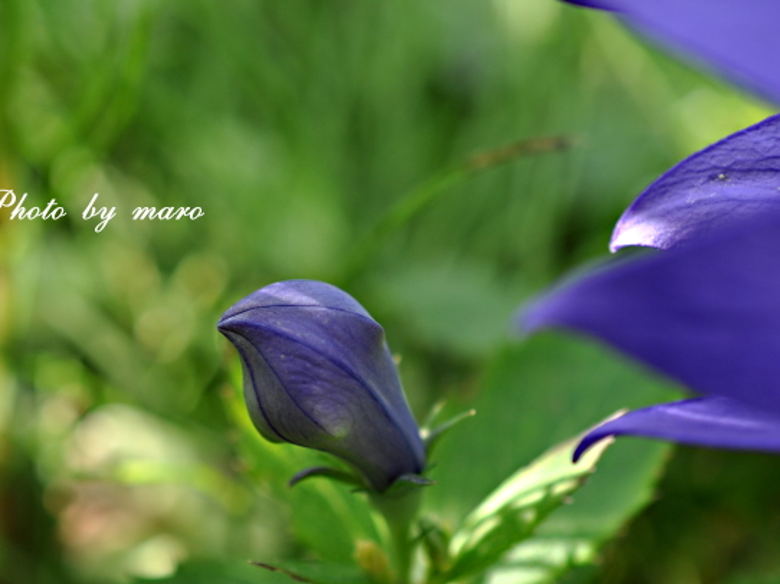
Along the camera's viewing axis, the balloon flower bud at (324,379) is 13.8 centimetres out.
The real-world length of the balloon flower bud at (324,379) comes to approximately 2.4 centimetres.
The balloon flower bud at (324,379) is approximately 1.6 centimetres in width.
